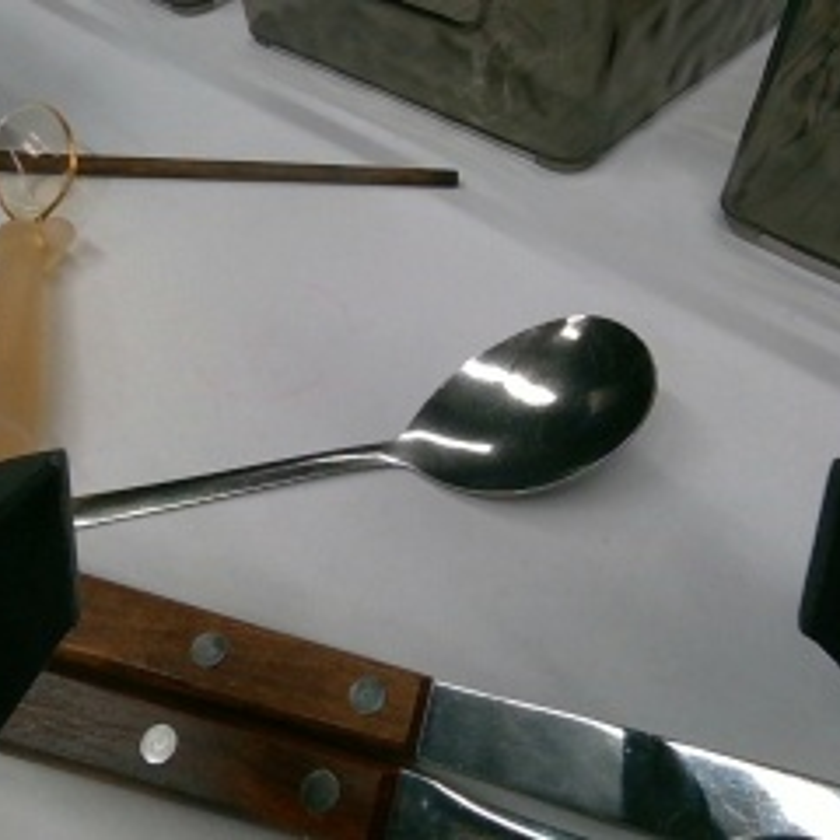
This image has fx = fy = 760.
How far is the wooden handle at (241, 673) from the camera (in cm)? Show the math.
Actual span ≈ 1.3 cm
Edge pixels: (231, 708), (255, 628)
Span in pixels = √((255 − 231)² + (708 − 628)²) = 84 px
Depth = focal length × actual span / span in pixels = 760 × 1.3 / 84 = 11.8 cm
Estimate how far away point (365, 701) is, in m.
0.119
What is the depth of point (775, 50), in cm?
16.1
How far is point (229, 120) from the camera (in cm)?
24.8
